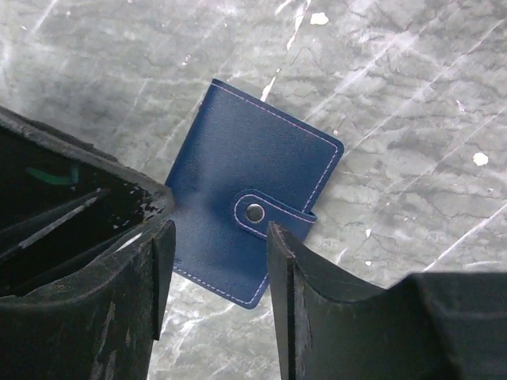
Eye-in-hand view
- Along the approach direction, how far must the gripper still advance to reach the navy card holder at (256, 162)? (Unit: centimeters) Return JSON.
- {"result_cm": 4.3}
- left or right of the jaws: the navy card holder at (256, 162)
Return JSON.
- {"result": "right"}
